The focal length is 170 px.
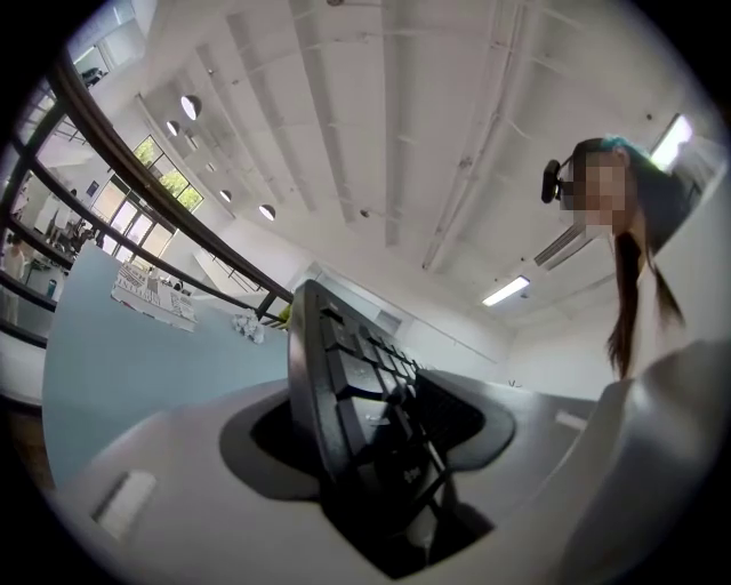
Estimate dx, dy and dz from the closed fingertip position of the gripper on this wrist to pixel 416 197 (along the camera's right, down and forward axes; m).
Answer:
(0.874, -1.766, 2.805)

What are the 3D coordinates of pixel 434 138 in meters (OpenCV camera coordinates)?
(0.906, -2.074, 1.835)

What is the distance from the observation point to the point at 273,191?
449.7 centimetres

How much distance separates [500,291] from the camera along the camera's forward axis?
2.574m

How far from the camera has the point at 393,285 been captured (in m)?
4.504

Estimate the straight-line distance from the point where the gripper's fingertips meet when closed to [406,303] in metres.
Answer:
4.339

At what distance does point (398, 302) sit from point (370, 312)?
1.825 meters

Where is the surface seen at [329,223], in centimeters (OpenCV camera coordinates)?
(-124.0, -208.8, 518.1)

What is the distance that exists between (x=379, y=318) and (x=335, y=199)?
4001 millimetres

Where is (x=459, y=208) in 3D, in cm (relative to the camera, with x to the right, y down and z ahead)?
(141.5, -125.8, 235.8)

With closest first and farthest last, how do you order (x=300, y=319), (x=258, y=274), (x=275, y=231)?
(x=300, y=319)
(x=258, y=274)
(x=275, y=231)

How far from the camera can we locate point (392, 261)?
4.723 m

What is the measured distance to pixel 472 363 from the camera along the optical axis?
376.4 centimetres

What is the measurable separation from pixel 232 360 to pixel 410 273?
14.670ft

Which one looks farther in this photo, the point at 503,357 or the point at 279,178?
the point at 279,178

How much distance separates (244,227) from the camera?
5396 millimetres

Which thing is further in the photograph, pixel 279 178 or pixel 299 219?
pixel 299 219

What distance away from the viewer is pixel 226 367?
36.9 cm

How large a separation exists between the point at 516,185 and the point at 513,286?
1.508 metres

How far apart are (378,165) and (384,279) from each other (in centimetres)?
272.2

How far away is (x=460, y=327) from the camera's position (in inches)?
157.51

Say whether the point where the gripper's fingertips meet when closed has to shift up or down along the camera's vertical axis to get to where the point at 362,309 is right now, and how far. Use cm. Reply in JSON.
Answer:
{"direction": "down", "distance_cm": 64.5}

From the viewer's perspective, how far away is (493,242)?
102.99 inches

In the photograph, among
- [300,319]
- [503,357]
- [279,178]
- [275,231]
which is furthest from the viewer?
[275,231]

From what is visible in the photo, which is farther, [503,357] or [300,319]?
[503,357]

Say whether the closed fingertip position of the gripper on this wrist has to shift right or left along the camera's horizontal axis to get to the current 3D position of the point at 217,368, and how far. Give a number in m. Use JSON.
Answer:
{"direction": "left", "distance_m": 0.395}

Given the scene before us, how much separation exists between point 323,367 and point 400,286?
4.486 m
